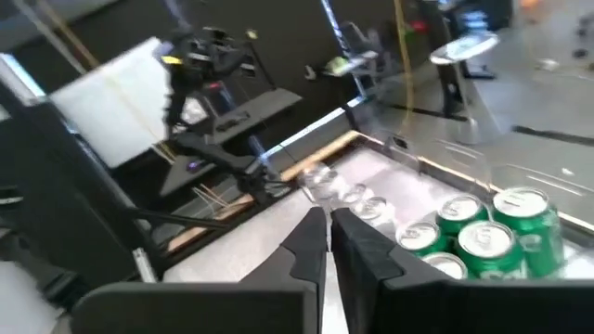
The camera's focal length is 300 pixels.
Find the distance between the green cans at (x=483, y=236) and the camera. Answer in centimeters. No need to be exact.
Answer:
35 cm
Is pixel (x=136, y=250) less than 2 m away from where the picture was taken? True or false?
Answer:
true
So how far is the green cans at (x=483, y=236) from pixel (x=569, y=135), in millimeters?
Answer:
2090 mm
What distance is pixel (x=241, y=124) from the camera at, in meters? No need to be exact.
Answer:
1.44 m
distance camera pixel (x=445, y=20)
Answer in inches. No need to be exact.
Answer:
95 in
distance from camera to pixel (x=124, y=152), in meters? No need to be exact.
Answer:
3.00 m
